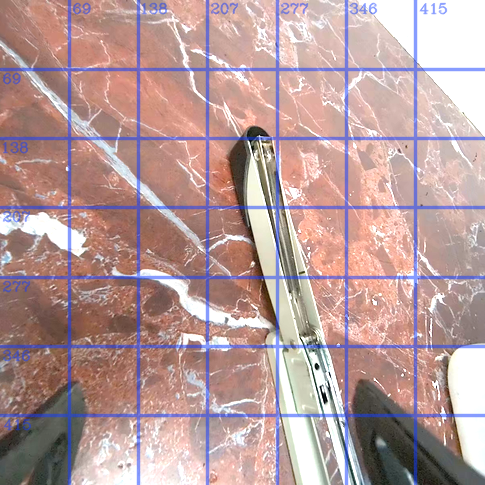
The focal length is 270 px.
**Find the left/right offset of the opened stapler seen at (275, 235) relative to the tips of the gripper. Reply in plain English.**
I need to move sideways to line up with the opened stapler seen at (275, 235), and the move is 4 cm to the right.

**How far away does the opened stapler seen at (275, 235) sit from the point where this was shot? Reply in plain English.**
The camera's distance to the opened stapler seen at (275, 235) comes out to 19 cm.

